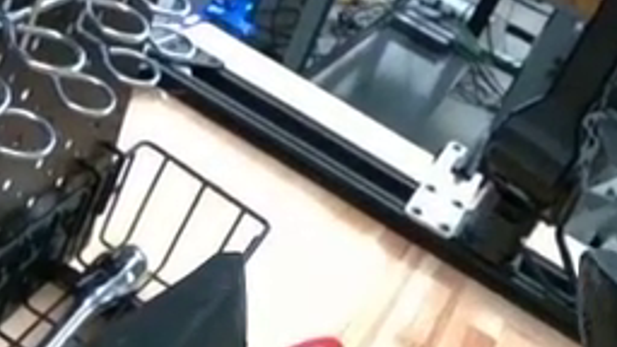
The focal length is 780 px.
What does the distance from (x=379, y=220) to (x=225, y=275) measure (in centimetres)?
64.3

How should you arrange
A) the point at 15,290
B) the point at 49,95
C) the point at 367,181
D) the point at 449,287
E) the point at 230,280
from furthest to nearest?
the point at 367,181 → the point at 449,287 → the point at 15,290 → the point at 49,95 → the point at 230,280

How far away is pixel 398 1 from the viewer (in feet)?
10.246

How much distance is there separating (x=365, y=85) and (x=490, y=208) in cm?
221.1

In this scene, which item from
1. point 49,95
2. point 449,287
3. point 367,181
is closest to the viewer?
point 49,95

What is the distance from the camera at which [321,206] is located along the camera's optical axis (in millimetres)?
722

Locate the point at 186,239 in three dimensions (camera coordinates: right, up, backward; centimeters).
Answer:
(-9.3, -5.1, -60.8)

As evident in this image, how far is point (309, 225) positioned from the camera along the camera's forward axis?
0.688 metres

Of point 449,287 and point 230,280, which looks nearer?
point 230,280

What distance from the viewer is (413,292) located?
0.665 m

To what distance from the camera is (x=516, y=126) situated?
0.653 metres

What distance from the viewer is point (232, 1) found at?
222.9 cm

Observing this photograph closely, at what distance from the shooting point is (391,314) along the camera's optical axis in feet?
2.070

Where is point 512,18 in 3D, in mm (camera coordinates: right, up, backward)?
(1018, 775, -3829)

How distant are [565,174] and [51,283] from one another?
40.5 cm

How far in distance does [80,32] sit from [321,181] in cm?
41.7

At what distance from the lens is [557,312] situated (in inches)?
27.36

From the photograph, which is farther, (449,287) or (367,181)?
(367,181)

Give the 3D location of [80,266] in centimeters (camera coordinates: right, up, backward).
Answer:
(-14.8, -6.1, -52.2)

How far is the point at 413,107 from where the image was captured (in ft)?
9.482

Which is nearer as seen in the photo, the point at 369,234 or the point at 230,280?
the point at 230,280

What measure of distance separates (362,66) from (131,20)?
8.757 feet

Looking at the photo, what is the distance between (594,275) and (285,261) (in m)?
0.540
